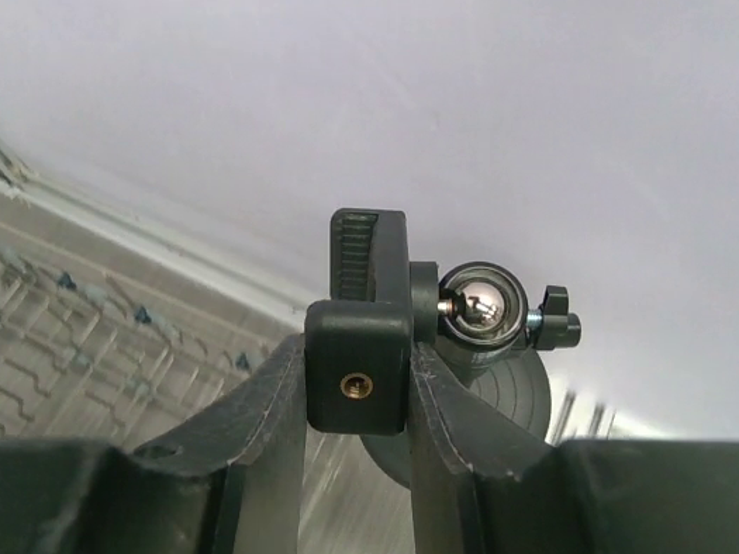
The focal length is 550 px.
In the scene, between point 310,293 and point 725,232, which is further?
point 310,293

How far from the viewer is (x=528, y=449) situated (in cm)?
7.5

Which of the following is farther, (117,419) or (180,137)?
(117,419)

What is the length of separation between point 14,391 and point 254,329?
249mm

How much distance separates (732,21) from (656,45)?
28 millimetres

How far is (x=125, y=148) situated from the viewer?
54.6cm

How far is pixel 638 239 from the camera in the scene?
341 mm

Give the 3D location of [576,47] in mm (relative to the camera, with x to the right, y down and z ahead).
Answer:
(97, -108, 258)

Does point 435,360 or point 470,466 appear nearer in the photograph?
point 470,466

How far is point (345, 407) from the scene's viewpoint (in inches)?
5.25

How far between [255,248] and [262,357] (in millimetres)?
119

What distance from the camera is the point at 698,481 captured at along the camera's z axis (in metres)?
0.03

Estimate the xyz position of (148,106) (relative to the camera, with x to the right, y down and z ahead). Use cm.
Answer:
(-18.6, -14.4, 46.3)

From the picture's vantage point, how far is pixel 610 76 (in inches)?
10.35

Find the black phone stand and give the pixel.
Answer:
(368,253)

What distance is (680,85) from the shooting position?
251mm

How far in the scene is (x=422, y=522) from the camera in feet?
0.32

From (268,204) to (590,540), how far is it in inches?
19.52
